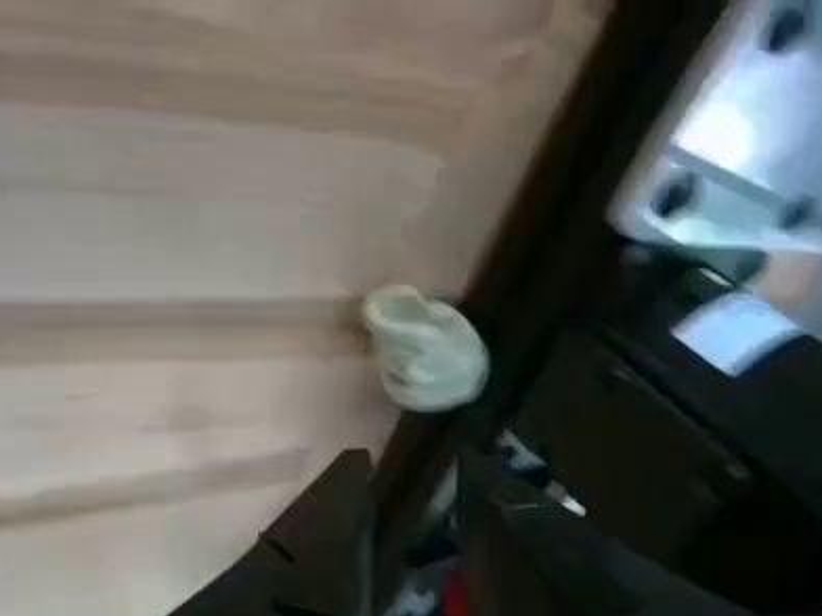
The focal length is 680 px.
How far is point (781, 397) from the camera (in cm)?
11.4
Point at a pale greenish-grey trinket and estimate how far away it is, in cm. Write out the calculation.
Pixel: (426, 344)
Edges: (409, 286), (448, 410)
Size in pixels = sqrt((448 - 409)^2 + (410 - 286)^2) = 130 px
Real size: about 2.7 cm
Distance = focal length * real size / size in pixels = 680 * 2.7 / 130 = 14.1 cm
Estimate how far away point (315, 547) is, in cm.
7.2
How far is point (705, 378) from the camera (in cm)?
11.7
